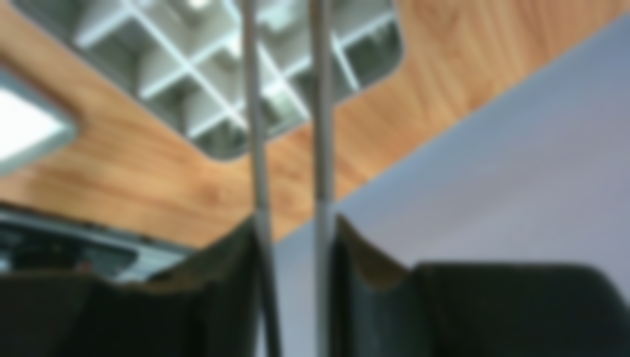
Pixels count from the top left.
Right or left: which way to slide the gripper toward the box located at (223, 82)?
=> Left.
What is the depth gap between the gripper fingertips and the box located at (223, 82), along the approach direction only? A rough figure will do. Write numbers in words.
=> One hundred thirty-two millimetres.
